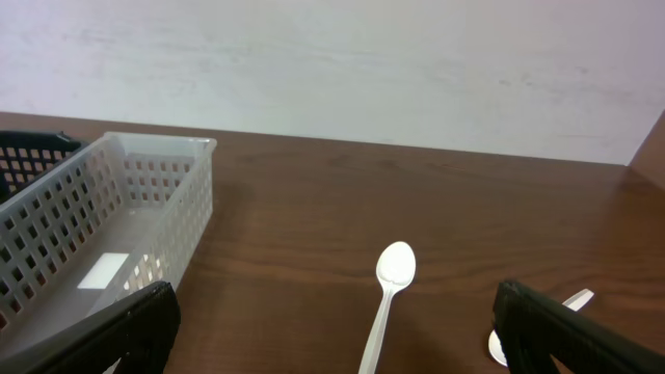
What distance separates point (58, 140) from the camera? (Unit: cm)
34.9 cm
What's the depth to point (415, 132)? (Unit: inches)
24.1 in
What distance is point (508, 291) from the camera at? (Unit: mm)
89 mm
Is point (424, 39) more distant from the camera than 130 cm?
No
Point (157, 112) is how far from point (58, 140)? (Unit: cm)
27.3 cm
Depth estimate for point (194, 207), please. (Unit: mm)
338 mm
